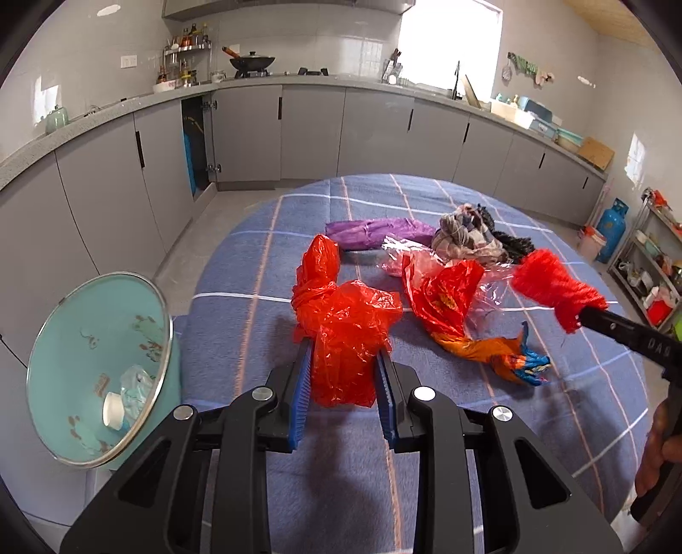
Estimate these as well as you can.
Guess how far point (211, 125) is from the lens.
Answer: about 132 centimeters
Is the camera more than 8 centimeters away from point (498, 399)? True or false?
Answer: true
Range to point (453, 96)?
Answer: about 165 centimeters
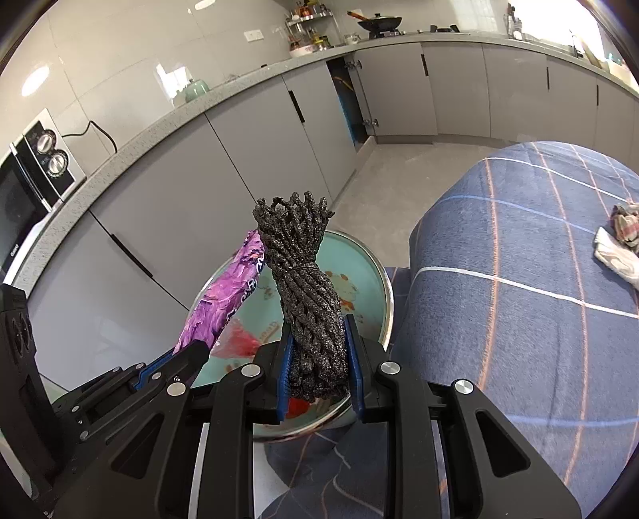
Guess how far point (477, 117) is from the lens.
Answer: about 111 centimeters
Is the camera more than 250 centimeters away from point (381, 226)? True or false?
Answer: false
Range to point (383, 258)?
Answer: about 98 centimeters
